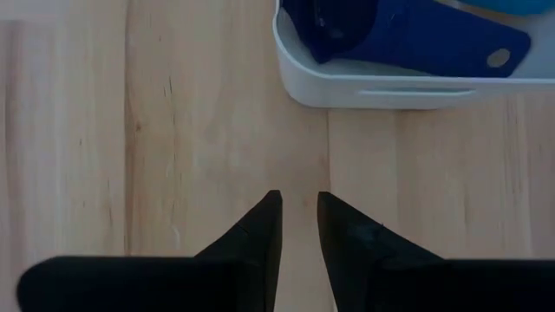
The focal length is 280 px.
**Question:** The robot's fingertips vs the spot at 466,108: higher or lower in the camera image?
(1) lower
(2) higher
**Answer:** 1

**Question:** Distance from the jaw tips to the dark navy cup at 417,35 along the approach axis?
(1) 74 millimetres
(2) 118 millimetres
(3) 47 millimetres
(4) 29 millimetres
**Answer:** 1

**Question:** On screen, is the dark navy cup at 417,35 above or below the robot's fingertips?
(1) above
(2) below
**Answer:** 1

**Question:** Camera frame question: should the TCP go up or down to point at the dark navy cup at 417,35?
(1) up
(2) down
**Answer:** 1

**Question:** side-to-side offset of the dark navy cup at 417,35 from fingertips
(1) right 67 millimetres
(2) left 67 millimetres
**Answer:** 1

